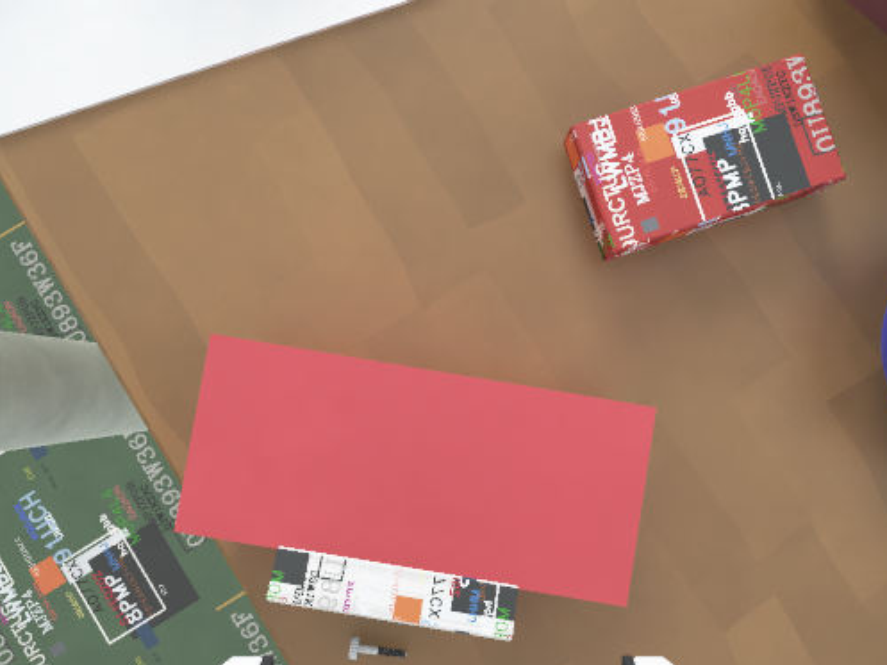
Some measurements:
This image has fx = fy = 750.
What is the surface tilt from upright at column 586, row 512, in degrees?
90 deg
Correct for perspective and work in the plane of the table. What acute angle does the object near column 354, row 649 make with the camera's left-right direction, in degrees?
7 deg
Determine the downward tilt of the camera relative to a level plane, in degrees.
86 deg
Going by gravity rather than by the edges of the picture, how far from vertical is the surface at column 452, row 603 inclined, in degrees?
75 deg
